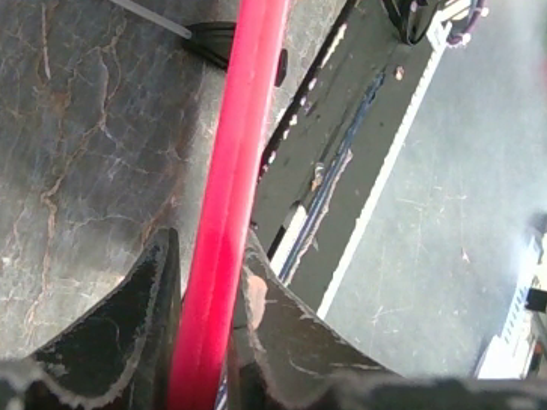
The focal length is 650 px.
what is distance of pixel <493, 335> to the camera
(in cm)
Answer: About 76.4 centimetres
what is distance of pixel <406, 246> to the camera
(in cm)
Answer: About 58.4 centimetres
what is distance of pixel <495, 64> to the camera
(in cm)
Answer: About 70.9 centimetres
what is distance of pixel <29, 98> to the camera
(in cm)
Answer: About 28.8 centimetres
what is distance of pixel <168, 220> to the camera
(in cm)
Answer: About 36.6 centimetres
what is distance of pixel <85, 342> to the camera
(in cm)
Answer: About 8.3 centimetres
